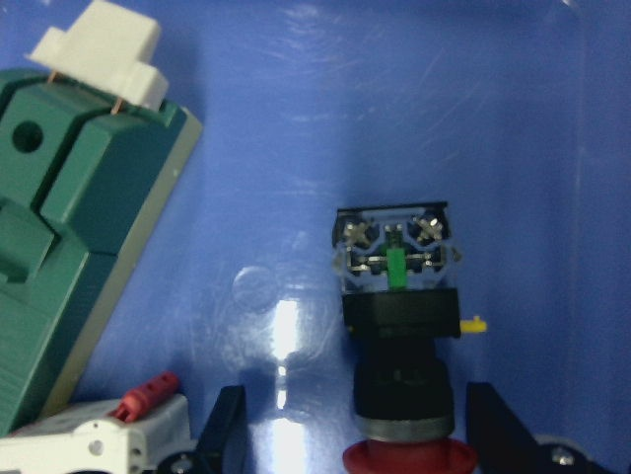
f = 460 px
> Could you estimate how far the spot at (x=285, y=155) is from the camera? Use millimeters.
Approximately 162 millimeters.
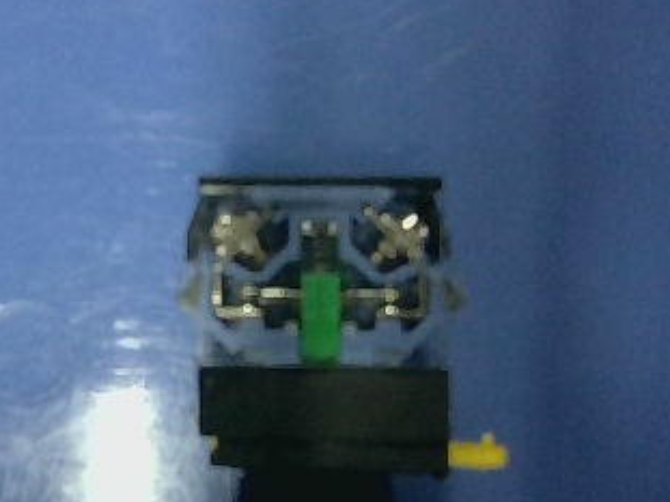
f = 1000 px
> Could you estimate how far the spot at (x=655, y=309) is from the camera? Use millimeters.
Approximately 160 millimeters.
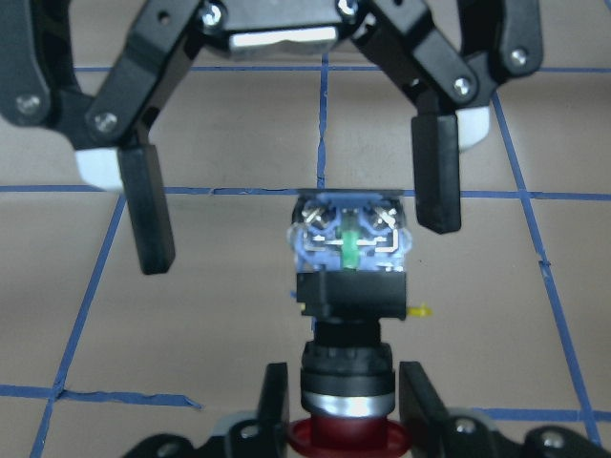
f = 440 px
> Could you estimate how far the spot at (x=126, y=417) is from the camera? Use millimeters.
Approximately 395 millimeters.
